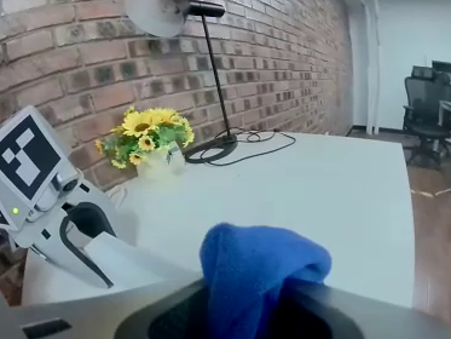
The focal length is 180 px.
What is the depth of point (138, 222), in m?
0.28
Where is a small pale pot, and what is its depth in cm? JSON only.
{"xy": [162, 161], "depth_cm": 41.9}
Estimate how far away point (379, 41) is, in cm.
212.4
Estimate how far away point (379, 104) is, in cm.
257.6
